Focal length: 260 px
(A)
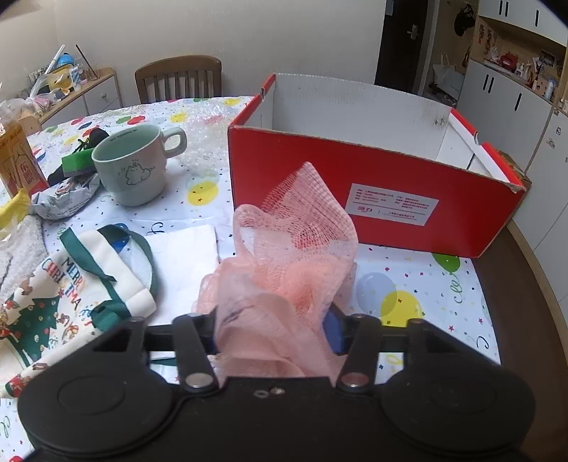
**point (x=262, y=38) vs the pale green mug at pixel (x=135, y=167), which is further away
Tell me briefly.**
I'd go with point (x=262, y=38).

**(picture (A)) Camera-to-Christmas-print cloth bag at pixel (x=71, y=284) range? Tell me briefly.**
I'd say 0.189 meters.

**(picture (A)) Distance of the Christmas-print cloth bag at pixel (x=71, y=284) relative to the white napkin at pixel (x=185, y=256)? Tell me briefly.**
Straight line: 0.119 meters.

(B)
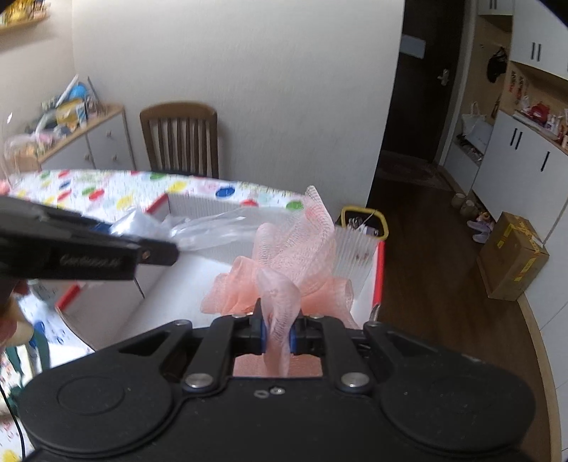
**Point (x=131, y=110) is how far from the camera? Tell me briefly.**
About 1.094 meters.

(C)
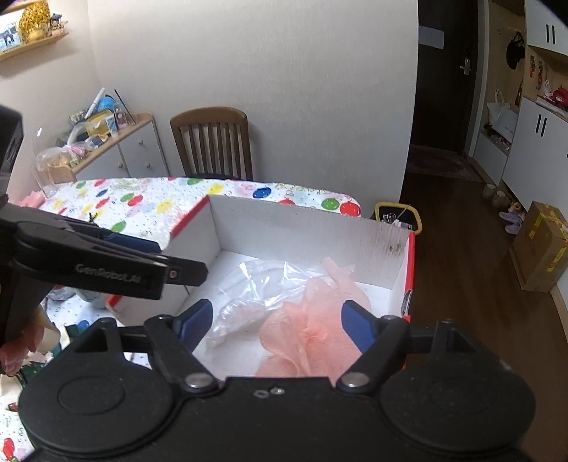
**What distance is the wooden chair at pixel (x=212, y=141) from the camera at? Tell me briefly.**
It's about 1.238 meters away.

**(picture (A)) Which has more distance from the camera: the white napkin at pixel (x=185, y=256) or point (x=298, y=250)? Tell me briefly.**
the white napkin at pixel (x=185, y=256)

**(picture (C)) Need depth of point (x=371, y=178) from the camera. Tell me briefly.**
Close to 1.224 meters.

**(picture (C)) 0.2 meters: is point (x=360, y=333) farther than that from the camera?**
no

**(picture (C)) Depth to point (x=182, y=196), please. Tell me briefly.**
It's about 0.571 meters away.

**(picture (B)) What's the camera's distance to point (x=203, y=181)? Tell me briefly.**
I'd estimate 0.545 meters.

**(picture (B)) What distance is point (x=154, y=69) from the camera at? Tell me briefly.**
Close to 0.945 meters.

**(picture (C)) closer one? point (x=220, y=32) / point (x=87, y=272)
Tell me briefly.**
That would be point (x=87, y=272).

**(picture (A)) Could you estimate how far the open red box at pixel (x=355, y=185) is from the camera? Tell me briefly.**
About 0.201 meters.

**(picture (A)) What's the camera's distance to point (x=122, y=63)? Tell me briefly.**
About 0.907 meters from the camera.

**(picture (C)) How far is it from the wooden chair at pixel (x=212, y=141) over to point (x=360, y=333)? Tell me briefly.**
Somewhere around 1.307 meters.

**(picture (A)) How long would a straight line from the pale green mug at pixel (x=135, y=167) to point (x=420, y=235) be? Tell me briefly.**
About 0.299 meters apart.

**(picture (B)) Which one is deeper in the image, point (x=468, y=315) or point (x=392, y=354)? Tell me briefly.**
My answer is point (x=468, y=315).

